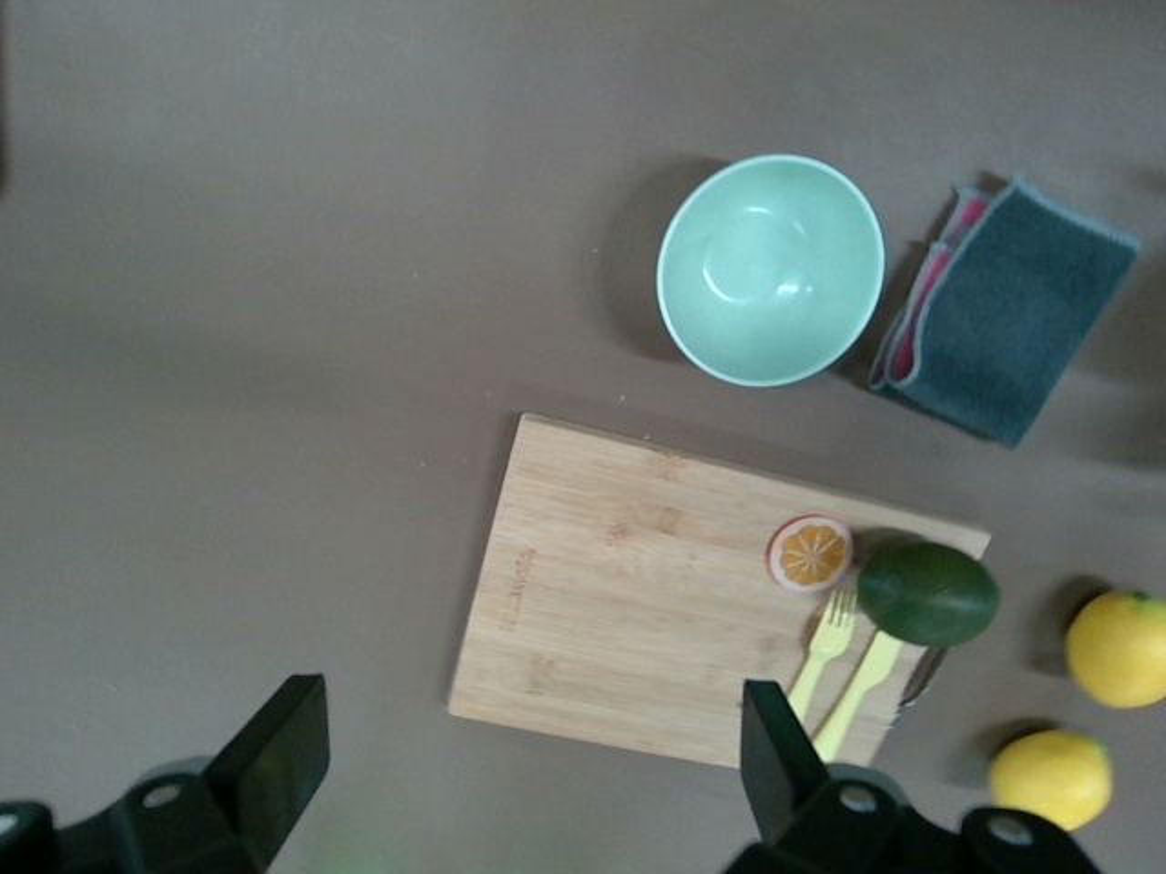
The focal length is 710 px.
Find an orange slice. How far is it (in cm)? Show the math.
Pixel: (811, 547)
Edges: (767, 553), (851, 553)
Apparent span = 851 - 767 = 84 px
True span ~ 5.7 cm
Distance from the camera = focal length * true span / apparent span = 710 * 5.7 / 84 = 48.2 cm
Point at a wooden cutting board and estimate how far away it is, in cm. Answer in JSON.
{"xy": [629, 605], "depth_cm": 48.4}
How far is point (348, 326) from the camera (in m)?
0.424
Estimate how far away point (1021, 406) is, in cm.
43.6
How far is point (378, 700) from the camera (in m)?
0.524
